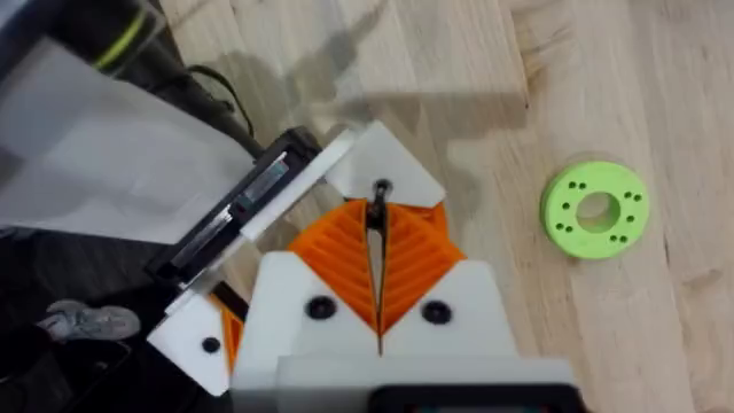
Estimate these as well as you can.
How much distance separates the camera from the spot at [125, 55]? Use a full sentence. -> Seen from the camera, the spot at [125, 55] lies at a depth of 10.3 cm.
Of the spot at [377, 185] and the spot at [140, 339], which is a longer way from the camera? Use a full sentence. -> Comparing the spot at [140, 339] and the spot at [377, 185], the more distant object is the spot at [140, 339].
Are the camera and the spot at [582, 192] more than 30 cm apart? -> Yes
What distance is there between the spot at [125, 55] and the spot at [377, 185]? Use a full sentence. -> The spot at [125, 55] and the spot at [377, 185] are 12.8 cm apart.
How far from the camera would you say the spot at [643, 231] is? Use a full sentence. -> The distance between the lens and the spot at [643, 231] is 39.1 cm.
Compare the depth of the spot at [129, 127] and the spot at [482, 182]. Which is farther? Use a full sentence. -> Ranking the spot at [129, 127] and the spot at [482, 182] by depth, the farther comes out as the spot at [482, 182].
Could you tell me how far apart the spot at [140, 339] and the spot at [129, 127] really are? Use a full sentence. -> Taking depth into account, the spot at [140, 339] and the spot at [129, 127] are 170.7 cm apart.
